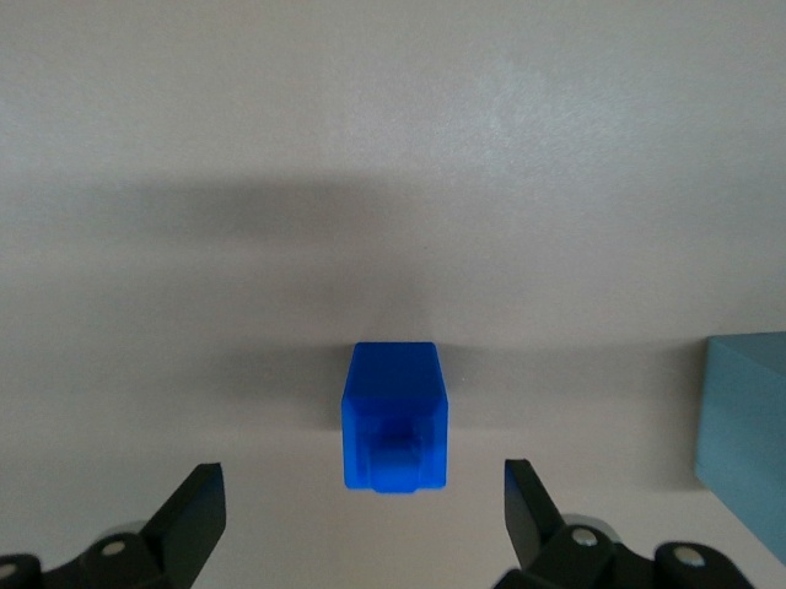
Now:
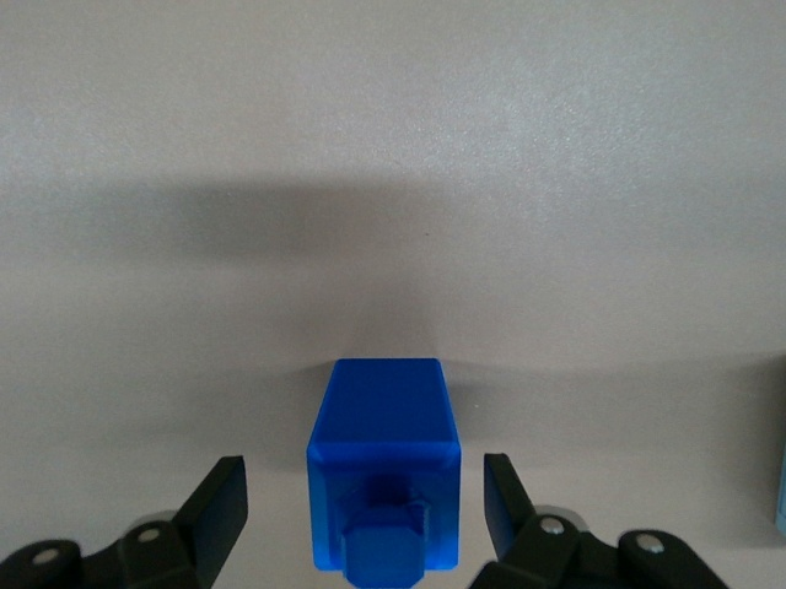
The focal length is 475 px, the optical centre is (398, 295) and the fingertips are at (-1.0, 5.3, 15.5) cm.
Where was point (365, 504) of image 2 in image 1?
[382, 439]
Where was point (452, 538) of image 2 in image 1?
[440, 464]
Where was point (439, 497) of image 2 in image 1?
[432, 436]
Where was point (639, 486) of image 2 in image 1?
[586, 443]
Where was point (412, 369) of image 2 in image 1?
[413, 349]
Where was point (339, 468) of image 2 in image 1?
[364, 412]
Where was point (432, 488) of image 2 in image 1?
[428, 428]
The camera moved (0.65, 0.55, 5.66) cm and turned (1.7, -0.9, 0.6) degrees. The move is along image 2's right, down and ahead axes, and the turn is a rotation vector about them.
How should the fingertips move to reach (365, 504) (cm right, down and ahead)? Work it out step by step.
Match in image 1: (382, 439)
Lens distortion: small
Without the rotation = (382, 439) rotated by (-1.7, 0.9, -0.6) degrees = (391, 455)
Disparity in y = 455 − 504 = -49 px
Pixels from centre = 455 − 295 = 160 px
Depth = (focal length × move down − pixels from centre × move ahead) / disparity = (475 × 0.55 − 160 × 5.66) / (-49) = (261.25 − 905.6) / (-49) = -644.35 / (-49) = 13.2 cm
Right of the camera = (x − centre x) × depth / focal length = (365 − 398) × 13.2 / 475 = -0.9 cm
Down from the camera = (y − centre y) × depth / focal length = (504 − 295) × 13.2 / 475 = 5.8 cm
Offset = (right, down, depth) − fingertips = (-0.9, 5.8, 13.2) − (-1.0, 5.3, 15.5) = (0.1, 0.5, -2.3) cm
Between the fingers? yes
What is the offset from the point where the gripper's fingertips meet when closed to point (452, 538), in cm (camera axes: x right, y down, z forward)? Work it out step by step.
Match in image 1: (440, 464)
Lens distortion: small
Without the rotation = (440, 464) rotated by (-1.7, 0.9, -0.6) degrees = (450, 480)
Disparity in y = 480 − 538 = -58 px
Pixels from centre = 480 − 295 = 185 px
Depth = (focal length × move down − pixels from centre × move ahead) / disparity = (475 × 0.55 − 185 × 5.66) / (-58) = (261.25 − 1047.1) / (-58) = -785.85 / (-58) = 13.5 cm
Right of the camera = (x − centre x) × depth / focal length = (452 − 398) × 13.5 / 475 = 1.5 cm
Down from the camera = (y − centre y) × depth / focal length = (538 − 295) × 13.5 / 475 = 6.9 cm
Offset = (right, down, depth) − fingertips = (1.5, 6.9, 13.5) − (-1.0, 5.3, 15.5) = (2.5, 1.6, -2.0) cm
Between the fingers? maybe
